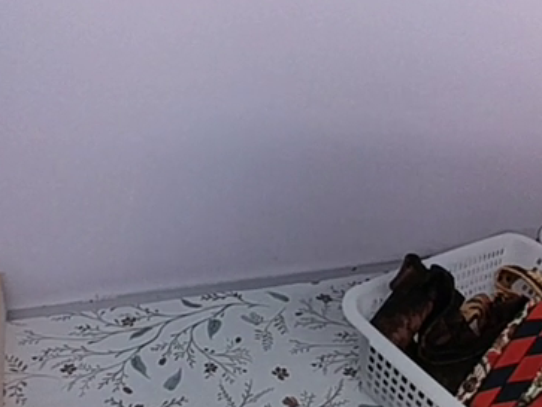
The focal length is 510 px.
- distance camera the spot at pixel <415, 35>
No need to be exact. Reply in plain English.
- I'd say 0.57 metres.
- Tell me how far into the scene the spot at pixel <245, 85> sits, measured from the camera. No need to be exact. Reply in plain English.
- Roughly 0.53 metres from the viewpoint.
- How far off is the spot at pixel <138, 327> from whoever took this picture? No need to be exact. Reply in plain English.
- Somewhere near 0.52 metres.
- Tell me if the spot at pixel <32, 215> is beyond 1 metre from the camera. (Y/N)
- N
